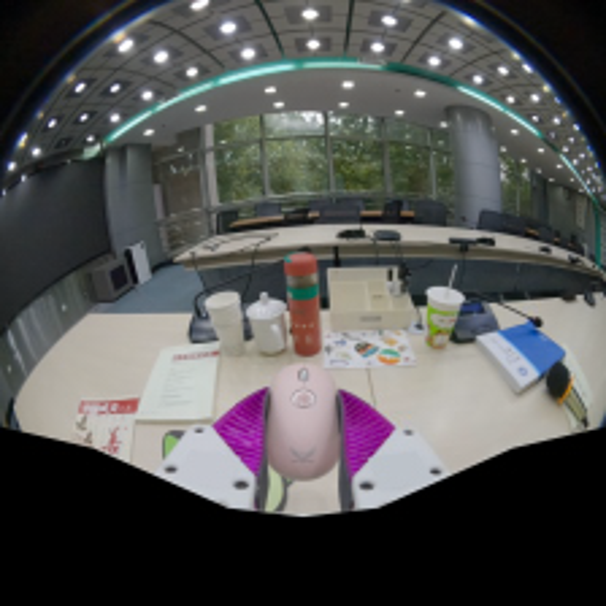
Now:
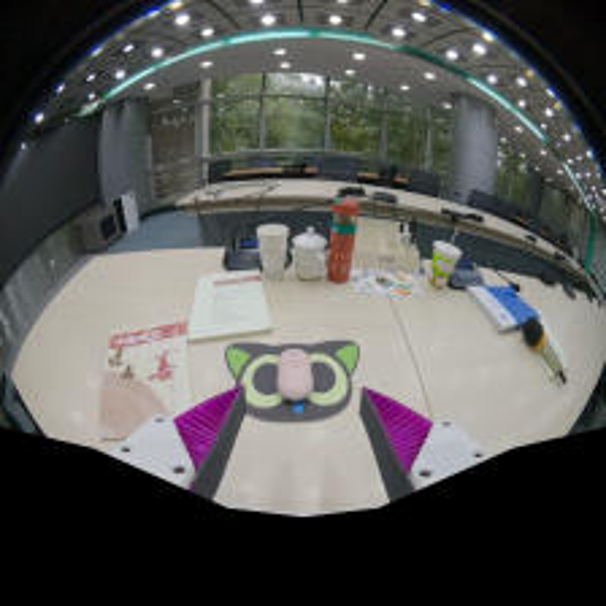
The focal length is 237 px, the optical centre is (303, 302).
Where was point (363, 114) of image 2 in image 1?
[367, 149]
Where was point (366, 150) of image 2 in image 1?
[375, 186]
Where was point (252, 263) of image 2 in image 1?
[214, 334]
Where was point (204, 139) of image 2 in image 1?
[210, 188]
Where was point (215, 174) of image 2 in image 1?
[223, 224]
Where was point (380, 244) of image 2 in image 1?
[363, 299]
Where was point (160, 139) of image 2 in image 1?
[171, 188]
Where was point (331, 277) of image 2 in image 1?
[298, 349]
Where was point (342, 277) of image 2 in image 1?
[310, 349]
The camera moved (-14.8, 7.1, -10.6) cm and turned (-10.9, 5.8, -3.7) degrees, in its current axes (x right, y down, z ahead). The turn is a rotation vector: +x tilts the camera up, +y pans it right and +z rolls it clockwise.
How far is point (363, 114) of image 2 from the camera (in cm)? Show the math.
In image 1: (367, 149)
Lens distortion: too large to triangulate
Depth ≈ 377.7 cm
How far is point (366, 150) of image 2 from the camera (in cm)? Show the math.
In image 1: (375, 186)
Lens distortion: too large to triangulate
Depth ≈ 430.7 cm
